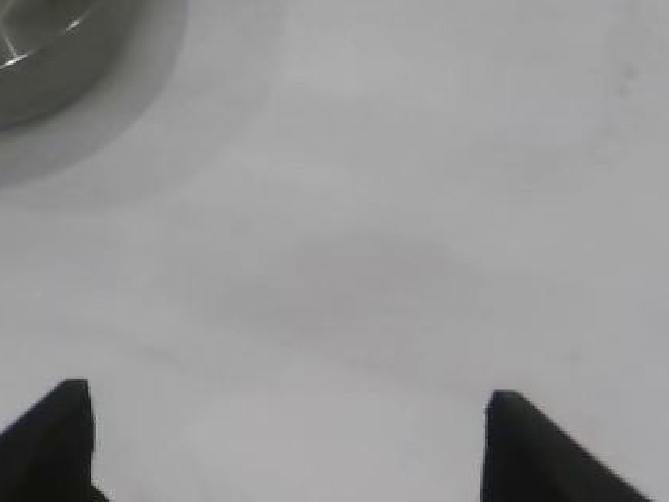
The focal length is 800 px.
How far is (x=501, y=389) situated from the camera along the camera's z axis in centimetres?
31.4

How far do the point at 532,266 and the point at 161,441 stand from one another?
6.40 inches

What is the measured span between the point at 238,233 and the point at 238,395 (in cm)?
6.9

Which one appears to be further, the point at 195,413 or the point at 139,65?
the point at 139,65

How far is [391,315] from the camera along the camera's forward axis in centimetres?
32.4

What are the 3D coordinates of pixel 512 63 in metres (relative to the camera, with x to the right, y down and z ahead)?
(0.081, -0.086, 0.374)

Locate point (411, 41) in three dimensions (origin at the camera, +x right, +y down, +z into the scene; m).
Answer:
(0.036, -0.098, 0.378)

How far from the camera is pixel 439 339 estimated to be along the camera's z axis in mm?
321

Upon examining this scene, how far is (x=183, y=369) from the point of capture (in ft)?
1.030

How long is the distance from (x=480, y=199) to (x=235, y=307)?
11.4 cm

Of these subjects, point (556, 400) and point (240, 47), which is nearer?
point (556, 400)

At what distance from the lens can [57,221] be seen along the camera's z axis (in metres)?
0.338

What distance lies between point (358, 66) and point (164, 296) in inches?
5.47

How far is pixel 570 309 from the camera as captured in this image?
0.327 metres

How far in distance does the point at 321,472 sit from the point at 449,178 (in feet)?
0.442

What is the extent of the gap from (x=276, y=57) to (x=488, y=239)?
130 millimetres

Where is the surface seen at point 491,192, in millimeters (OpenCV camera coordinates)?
(67, -25, 347)

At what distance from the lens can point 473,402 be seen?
31.1 centimetres

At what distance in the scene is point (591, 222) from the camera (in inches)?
13.47

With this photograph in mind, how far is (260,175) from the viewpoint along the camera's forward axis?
13.73 inches

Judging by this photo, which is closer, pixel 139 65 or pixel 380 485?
pixel 380 485
